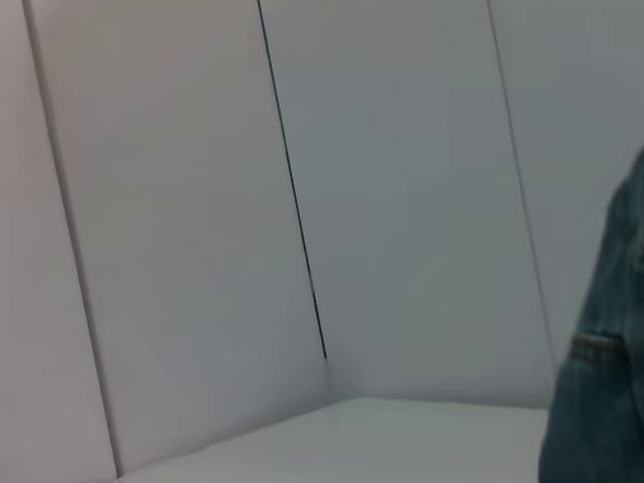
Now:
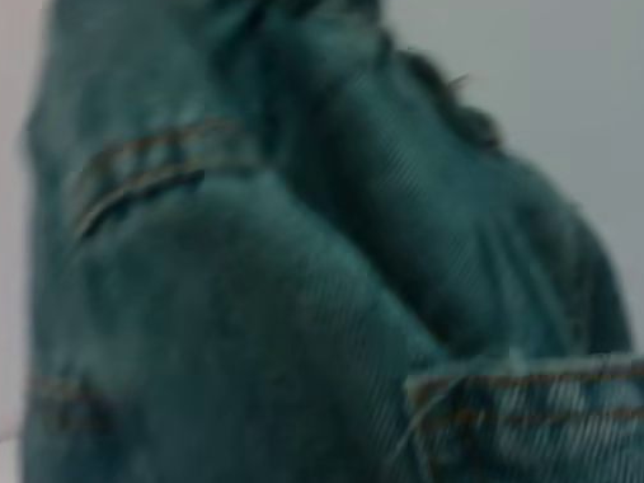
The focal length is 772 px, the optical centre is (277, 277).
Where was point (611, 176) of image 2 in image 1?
out of view
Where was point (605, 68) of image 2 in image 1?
out of view
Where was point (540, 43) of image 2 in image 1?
out of view
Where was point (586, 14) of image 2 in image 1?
out of view
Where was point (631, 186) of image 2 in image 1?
out of view
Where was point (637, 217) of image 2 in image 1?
out of view
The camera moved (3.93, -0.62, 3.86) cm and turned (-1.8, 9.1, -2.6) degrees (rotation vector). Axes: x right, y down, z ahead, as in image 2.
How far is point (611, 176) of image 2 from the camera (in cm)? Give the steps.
Same point in image 1: out of view, so can't triangulate
Depth ≈ 73.0 cm
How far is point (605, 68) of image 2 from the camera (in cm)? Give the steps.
Same point in image 1: out of view, so can't triangulate
Depth ≈ 72.3 cm
